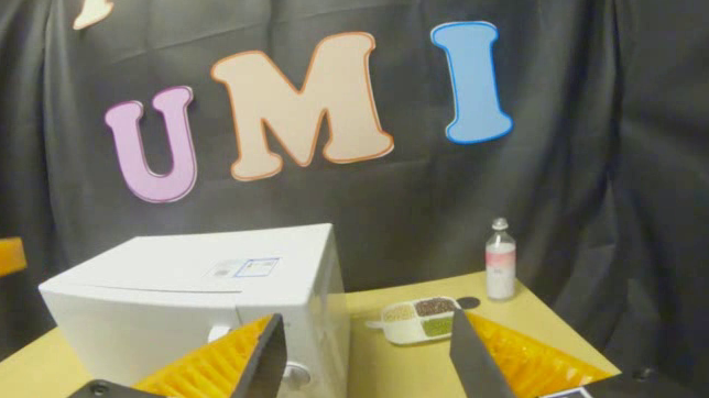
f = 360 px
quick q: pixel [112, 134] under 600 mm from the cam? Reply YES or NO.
NO.
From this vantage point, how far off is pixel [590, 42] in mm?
Roughly 698 mm.
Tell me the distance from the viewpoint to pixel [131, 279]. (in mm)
Roughly 409 mm.
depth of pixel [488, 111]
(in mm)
Roughly 775 mm.
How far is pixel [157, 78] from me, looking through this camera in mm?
Roughly 795 mm.
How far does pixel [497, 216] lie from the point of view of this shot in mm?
Roughly 817 mm.
